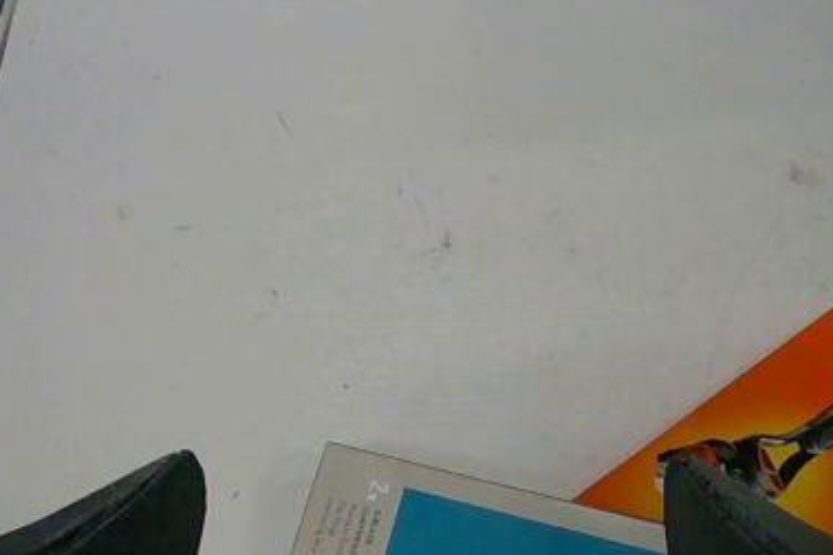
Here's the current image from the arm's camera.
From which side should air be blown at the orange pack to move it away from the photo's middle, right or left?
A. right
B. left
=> B. left
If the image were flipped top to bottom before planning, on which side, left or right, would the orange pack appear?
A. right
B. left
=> A. right
